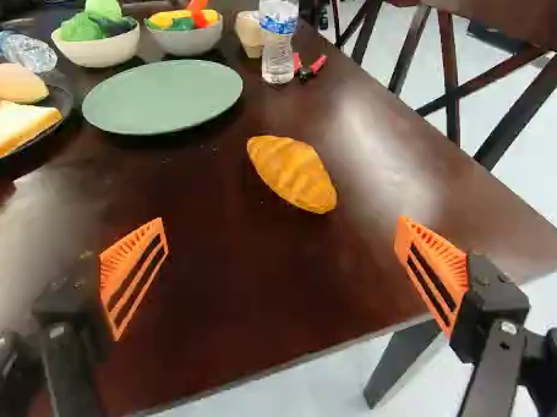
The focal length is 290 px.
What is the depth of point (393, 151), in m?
0.390
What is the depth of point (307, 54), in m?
0.657
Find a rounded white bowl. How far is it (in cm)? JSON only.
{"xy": [115, 50], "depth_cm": 58.1}
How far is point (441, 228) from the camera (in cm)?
29.4
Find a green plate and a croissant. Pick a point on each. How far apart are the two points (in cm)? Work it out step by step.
Green plate: at (164, 97), depth ≈ 49.9 cm
Croissant: at (289, 166), depth ≈ 30.9 cm
Gap across the image ≈ 24.1 cm
Depth gap = 49.9 − 30.9 = 19.0 cm
Total distance = √(gap across the image² + depth gap²) = √(24.1² + 19.0²) = 30.7 cm
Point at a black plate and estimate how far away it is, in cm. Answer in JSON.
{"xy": [61, 99], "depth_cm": 49.3}
